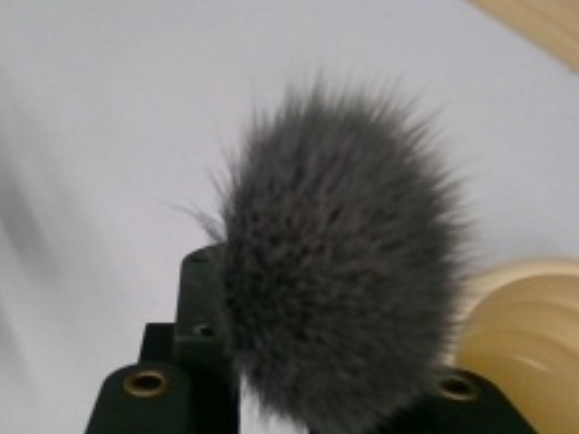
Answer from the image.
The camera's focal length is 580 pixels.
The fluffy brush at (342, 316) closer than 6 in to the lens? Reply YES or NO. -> YES
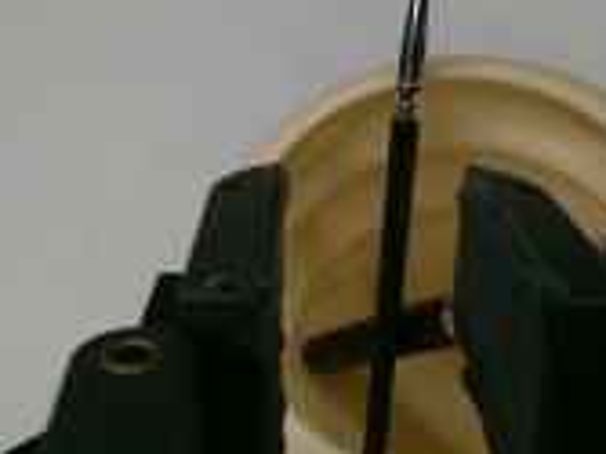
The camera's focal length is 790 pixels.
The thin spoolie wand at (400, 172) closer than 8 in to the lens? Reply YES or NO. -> YES
